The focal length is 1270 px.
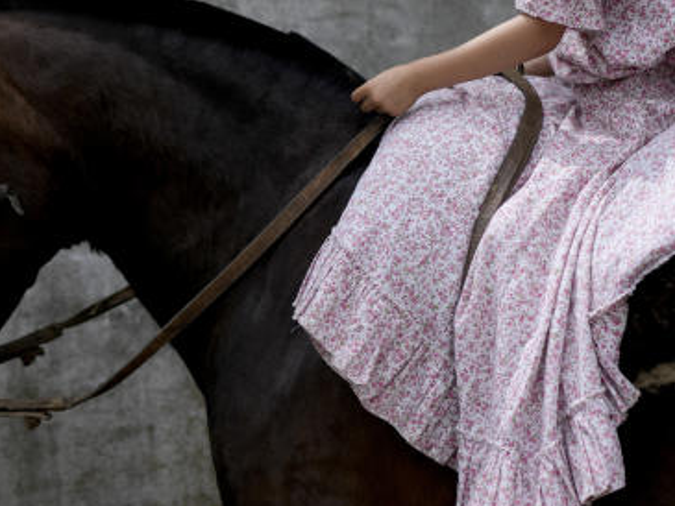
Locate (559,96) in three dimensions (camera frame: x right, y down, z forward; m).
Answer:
(0.40, -0.29, 2.36)

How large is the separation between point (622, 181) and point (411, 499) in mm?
630

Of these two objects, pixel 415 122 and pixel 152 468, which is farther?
pixel 152 468

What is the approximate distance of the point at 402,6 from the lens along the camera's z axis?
3652mm

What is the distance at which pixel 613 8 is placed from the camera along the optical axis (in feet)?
7.18

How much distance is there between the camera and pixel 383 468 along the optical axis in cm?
217

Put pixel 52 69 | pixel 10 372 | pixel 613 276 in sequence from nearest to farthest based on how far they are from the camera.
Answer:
pixel 613 276, pixel 52 69, pixel 10 372

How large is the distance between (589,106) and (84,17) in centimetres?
97

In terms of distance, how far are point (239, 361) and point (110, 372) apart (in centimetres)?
122

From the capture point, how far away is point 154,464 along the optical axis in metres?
3.50

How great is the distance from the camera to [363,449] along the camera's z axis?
2177mm

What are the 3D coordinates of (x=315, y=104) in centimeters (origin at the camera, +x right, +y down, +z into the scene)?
(-4, -29, 243)

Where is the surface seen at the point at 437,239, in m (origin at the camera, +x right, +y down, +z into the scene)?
(0.16, -0.02, 2.10)

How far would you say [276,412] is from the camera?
2.23 m

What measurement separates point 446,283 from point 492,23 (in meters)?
1.83

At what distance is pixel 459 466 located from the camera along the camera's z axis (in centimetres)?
205

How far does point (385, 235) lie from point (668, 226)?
17.3 inches

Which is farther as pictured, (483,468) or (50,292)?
(50,292)

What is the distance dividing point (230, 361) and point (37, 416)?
54cm

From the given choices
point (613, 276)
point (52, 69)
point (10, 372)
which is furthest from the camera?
point (10, 372)

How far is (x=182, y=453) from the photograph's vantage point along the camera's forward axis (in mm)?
3538

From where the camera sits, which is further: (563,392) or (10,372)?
(10,372)

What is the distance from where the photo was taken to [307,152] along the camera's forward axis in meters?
2.40
